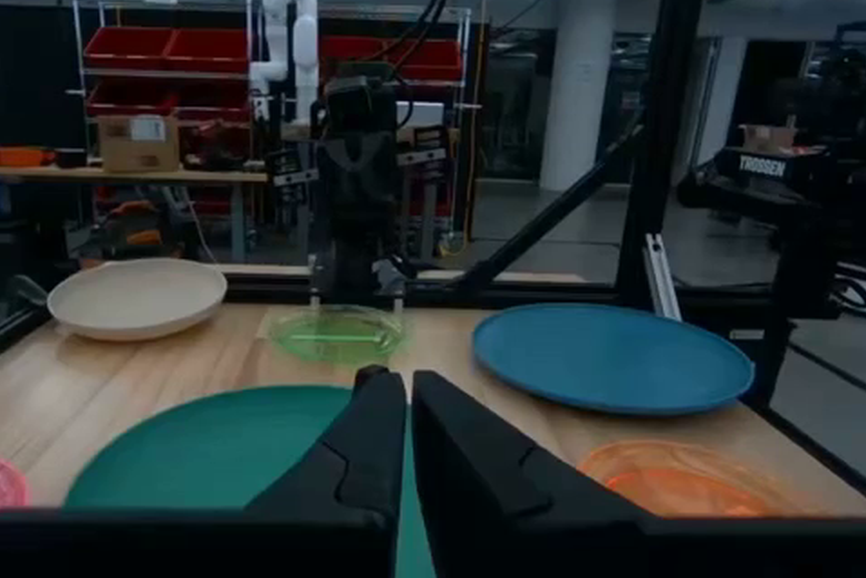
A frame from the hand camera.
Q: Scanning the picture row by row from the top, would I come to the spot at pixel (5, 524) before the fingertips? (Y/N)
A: N.
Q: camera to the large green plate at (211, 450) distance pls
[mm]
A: 429
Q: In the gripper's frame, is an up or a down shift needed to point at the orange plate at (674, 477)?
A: down
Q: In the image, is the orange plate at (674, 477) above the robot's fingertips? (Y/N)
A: N.
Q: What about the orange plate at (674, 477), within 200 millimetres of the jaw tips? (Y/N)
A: N.
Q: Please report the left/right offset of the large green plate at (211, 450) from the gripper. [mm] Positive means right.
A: -123
